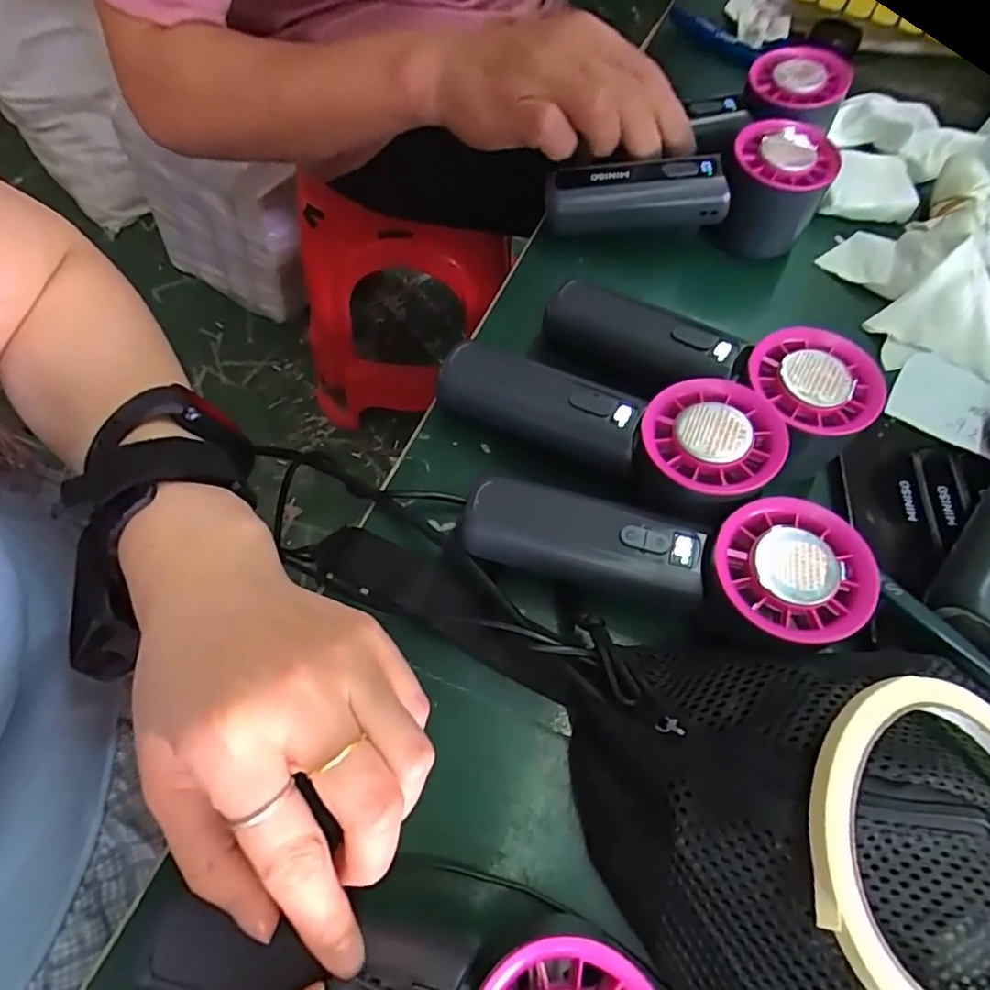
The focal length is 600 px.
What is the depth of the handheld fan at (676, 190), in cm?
35.3
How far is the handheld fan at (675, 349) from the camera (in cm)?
29.4
